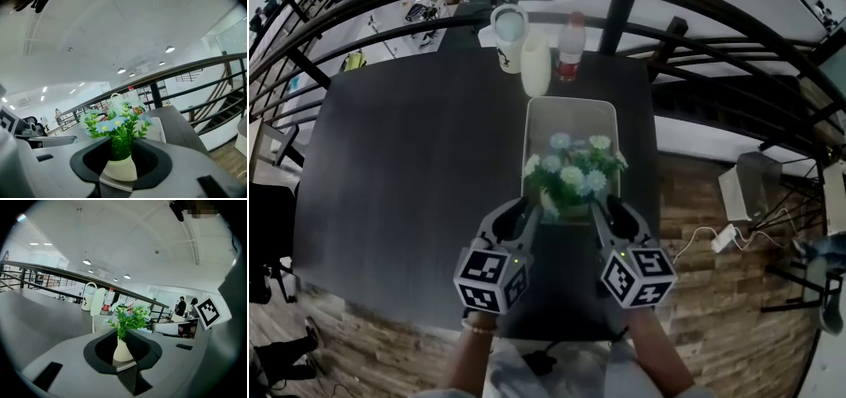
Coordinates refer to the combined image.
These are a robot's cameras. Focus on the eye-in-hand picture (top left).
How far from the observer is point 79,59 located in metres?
2.764

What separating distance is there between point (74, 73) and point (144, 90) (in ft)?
18.704

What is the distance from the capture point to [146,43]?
138.28 inches

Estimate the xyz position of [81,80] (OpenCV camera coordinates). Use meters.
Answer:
(-2.125, -0.973, 3.177)

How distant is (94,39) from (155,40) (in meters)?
3.465

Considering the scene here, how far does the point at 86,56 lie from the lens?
2.955m

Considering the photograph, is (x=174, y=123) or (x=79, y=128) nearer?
(x=174, y=123)

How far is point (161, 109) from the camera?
484mm

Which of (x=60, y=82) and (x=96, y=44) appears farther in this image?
(x=96, y=44)

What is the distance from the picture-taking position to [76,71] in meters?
2.819

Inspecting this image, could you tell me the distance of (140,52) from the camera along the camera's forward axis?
4211mm

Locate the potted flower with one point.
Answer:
[119,168]

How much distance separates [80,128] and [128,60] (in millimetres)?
5319

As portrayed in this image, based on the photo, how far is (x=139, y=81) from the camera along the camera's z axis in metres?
0.614

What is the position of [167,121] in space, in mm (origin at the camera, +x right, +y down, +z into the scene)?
(225, 111, 321)

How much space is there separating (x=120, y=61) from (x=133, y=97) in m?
4.911

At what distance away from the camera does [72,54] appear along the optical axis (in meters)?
2.339

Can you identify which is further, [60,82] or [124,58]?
[124,58]

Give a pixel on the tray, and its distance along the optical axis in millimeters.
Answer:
(159, 128), 268 millimeters
